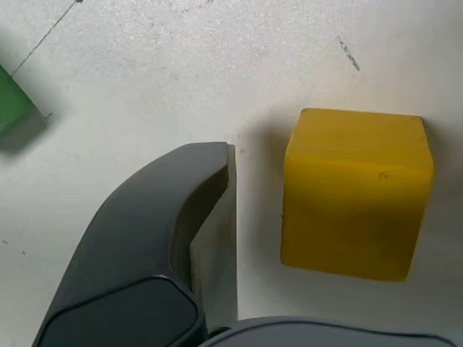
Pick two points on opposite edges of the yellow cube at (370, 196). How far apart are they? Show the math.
Actual size ≈ 3.6 cm
Edges: (284, 190), (428, 200)
Size in pixels = √((428 − 284)² + (200 − 190)²) = 144 px
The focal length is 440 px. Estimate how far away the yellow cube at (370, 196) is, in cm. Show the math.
Distance = focal length × actual size / size in pixels = 440 × 3.6 / 144 = 11.0 cm
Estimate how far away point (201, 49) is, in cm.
14.7
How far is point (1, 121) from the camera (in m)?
0.17
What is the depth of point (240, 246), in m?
0.19
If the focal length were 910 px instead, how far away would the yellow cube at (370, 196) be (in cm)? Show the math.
Distance = focal length × actual size / size in pixels = 910 × 3.6 / 144 = 22.8 cm
